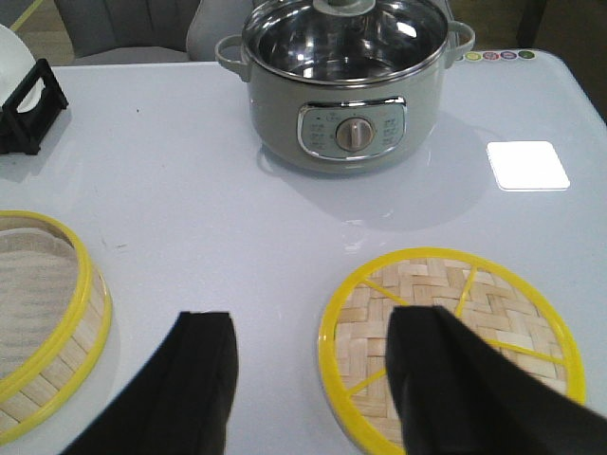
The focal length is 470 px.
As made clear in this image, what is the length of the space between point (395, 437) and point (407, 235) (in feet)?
0.744

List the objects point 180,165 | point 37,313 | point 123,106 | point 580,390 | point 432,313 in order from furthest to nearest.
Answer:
point 123,106 > point 180,165 > point 37,313 > point 580,390 > point 432,313

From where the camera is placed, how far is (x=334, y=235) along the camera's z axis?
20.76 inches

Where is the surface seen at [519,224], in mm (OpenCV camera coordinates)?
(245, 9, 527)

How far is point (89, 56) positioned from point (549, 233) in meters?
1.389

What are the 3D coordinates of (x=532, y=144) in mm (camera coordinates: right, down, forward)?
(304, -94, 616)

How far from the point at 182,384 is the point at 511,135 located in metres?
0.643

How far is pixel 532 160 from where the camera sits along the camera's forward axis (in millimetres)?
597

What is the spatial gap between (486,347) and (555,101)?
27.44 inches

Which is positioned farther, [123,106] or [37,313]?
[123,106]

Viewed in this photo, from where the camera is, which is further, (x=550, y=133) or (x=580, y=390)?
(x=550, y=133)

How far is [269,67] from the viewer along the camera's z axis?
0.502 m

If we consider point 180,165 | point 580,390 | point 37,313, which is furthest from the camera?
point 180,165

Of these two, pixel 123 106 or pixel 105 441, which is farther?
pixel 123 106

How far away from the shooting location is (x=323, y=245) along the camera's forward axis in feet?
1.701

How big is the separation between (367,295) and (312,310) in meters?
0.059

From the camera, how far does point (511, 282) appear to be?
450 mm

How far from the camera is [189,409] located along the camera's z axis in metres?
0.076

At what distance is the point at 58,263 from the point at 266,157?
277mm

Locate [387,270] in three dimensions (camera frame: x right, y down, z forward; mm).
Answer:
(86, 54, 463)

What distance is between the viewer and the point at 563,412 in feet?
0.236

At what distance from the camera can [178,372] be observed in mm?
85

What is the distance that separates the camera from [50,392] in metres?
0.392
